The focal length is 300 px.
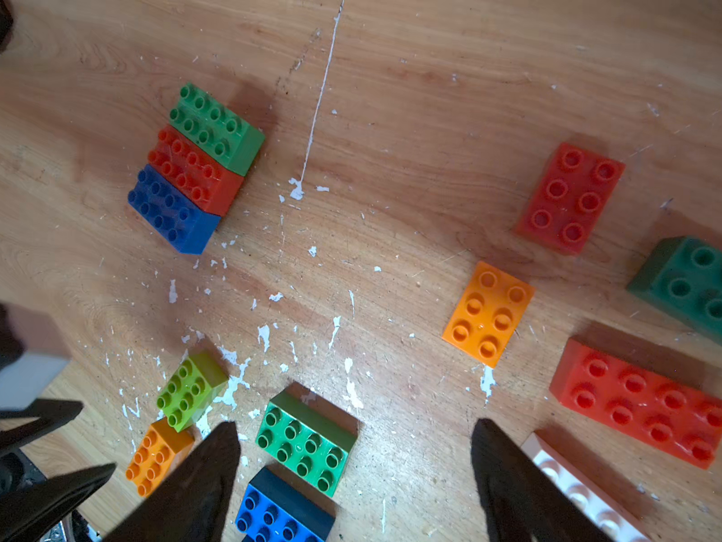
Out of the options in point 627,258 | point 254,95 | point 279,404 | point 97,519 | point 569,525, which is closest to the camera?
point 569,525

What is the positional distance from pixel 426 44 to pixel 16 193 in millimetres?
450

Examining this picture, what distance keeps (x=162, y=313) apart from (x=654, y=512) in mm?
357

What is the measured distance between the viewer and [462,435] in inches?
7.64

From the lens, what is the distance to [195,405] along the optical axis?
0.758ft

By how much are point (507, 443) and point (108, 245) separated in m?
0.353

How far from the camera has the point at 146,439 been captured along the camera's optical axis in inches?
9.67

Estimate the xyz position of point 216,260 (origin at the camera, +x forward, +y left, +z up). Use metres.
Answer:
(0.250, 0.120, 0.009)

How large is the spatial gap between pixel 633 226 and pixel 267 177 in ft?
0.782

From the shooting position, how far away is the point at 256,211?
23.9 centimetres

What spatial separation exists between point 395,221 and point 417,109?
7.2cm

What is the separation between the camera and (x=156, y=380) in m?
0.267

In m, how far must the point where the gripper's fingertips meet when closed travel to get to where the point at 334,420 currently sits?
0.134

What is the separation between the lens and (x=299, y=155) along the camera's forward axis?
0.229 m

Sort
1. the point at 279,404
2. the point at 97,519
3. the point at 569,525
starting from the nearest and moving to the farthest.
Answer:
the point at 569,525 < the point at 279,404 < the point at 97,519

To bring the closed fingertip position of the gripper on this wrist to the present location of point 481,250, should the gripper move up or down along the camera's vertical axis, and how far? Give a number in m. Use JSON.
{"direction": "up", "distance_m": 0.061}

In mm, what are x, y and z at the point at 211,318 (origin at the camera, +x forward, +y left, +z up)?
(251, 124, -36)

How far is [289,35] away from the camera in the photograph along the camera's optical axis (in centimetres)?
23.2

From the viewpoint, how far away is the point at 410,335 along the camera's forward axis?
0.204 meters

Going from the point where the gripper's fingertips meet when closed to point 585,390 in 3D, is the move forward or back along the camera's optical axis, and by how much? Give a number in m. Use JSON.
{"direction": "forward", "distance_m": 0.059}

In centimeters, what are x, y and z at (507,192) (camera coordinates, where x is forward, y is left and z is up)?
(18.7, -9.0, 4.5)

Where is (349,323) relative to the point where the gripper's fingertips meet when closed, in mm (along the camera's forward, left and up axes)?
(120, 8, 14)

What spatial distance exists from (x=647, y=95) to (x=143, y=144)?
375 millimetres

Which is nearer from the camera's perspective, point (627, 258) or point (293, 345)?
point (627, 258)

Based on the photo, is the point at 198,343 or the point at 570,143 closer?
the point at 570,143

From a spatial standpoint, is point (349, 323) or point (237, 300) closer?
point (349, 323)

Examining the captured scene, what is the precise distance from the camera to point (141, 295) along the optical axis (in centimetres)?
27.4
